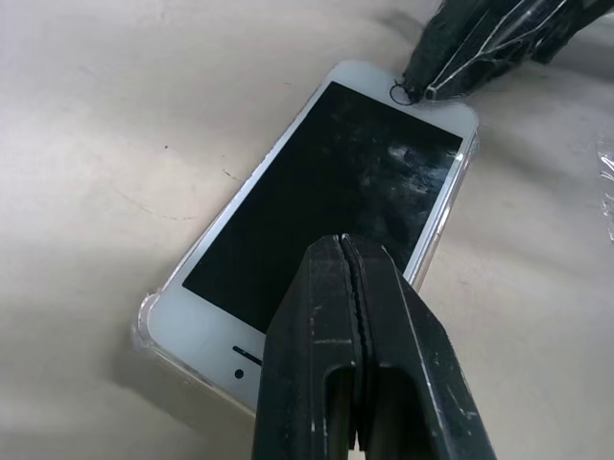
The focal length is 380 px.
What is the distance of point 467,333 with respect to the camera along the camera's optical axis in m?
0.10

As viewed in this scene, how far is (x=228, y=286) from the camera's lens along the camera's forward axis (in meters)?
0.10

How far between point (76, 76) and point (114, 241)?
0.243 ft

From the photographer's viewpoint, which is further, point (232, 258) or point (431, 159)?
point (431, 159)

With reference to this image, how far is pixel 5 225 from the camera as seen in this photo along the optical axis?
0.11m

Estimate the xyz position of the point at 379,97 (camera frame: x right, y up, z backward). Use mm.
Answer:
(27, 50, -139)

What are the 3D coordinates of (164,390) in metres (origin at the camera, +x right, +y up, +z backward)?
(-0.034, -0.038, -0.088)

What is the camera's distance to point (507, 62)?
133 mm

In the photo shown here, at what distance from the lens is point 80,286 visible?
3.90 inches

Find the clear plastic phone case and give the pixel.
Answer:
(145, 325)

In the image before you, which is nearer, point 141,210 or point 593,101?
point 141,210

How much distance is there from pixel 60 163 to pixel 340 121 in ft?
0.30

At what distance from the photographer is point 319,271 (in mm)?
75

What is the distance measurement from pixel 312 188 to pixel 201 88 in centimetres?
6.0

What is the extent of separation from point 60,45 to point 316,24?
103 mm

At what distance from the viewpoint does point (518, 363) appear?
0.322ft

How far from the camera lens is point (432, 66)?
0.12 m

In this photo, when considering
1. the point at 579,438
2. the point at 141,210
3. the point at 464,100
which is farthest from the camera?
the point at 464,100
